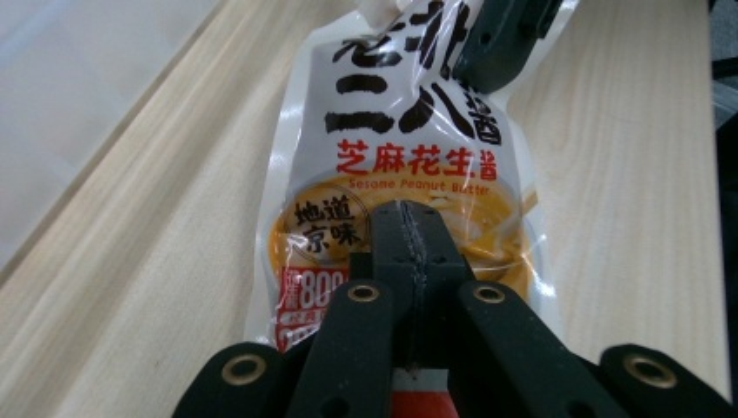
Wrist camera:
Of the two, the surface at column 352, row 105 and the surface at column 129, row 209, the one nearest the camera is the surface at column 352, row 105.
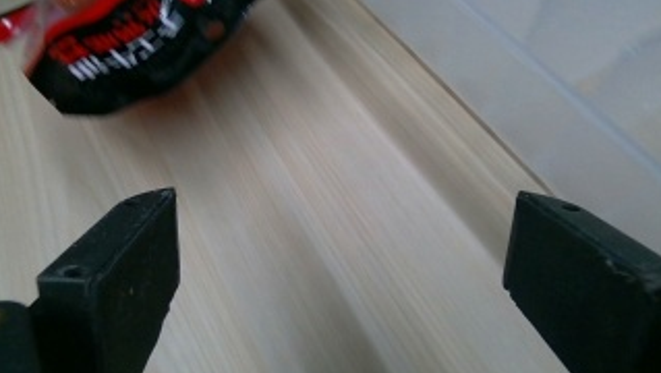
Of the two, the surface at column 299, row 338 and the surface at column 390, row 32, the one nearest the camera is the surface at column 299, row 338.
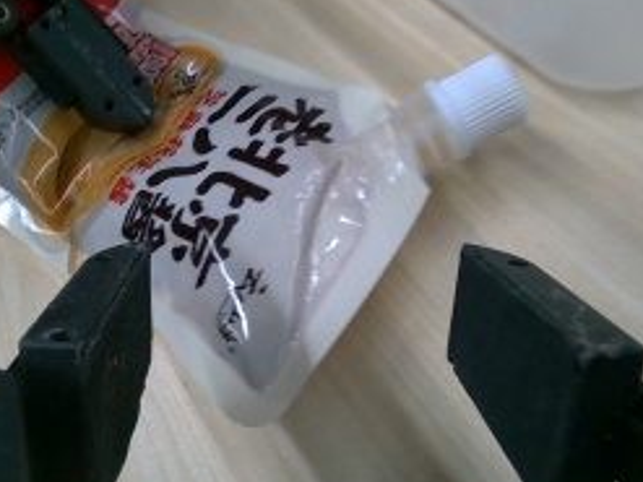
Of the two, the surface at column 641, row 149 and the pouch at column 256, row 227, the one nearest the camera is the pouch at column 256, row 227.
